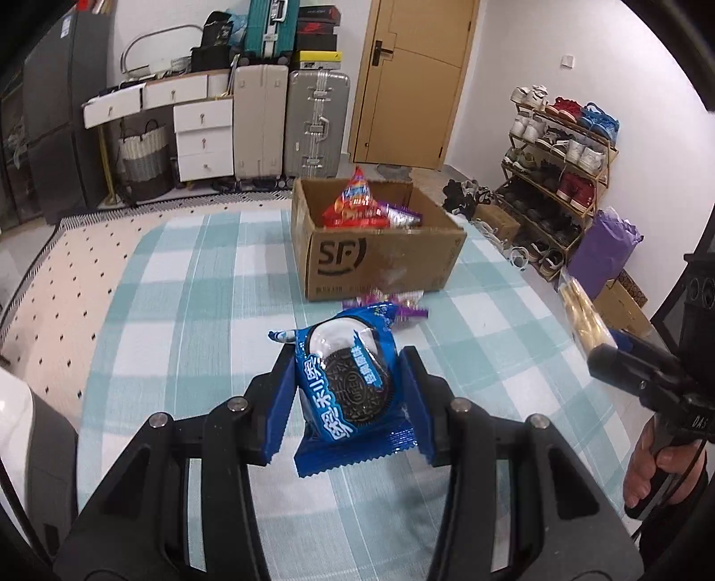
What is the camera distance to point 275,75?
4.642ft

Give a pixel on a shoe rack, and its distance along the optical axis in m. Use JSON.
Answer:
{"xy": [559, 179], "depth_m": 1.436}

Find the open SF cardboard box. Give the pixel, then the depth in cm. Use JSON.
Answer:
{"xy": [380, 264], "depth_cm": 40.0}

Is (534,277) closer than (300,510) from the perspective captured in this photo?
No

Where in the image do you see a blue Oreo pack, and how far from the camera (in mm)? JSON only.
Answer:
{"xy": [346, 380], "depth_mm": 110}

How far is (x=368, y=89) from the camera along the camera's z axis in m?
2.16

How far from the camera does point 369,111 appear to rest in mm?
2325

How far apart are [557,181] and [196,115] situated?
256.9 centimetres

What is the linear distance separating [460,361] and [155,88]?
2.20 m

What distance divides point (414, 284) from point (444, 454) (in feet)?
1.31

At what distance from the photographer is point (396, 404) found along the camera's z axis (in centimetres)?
10.6

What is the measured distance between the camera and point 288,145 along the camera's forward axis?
1851 millimetres

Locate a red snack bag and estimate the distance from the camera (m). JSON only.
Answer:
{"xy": [355, 204], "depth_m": 0.371}

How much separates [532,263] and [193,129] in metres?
2.66

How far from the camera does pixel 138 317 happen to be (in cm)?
33.6

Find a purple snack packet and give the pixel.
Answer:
(402, 306)

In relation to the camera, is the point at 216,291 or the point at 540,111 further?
the point at 540,111

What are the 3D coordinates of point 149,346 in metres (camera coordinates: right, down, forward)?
(-0.288, 0.092, 0.307)

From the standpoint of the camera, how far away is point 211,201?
69.03 inches

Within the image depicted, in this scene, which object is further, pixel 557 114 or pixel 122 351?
pixel 557 114

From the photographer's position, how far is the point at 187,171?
1.70 metres

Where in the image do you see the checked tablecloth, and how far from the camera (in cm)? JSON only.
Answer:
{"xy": [188, 313], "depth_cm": 36.5}

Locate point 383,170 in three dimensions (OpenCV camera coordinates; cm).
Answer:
(32.9, -113.7, 263.8)
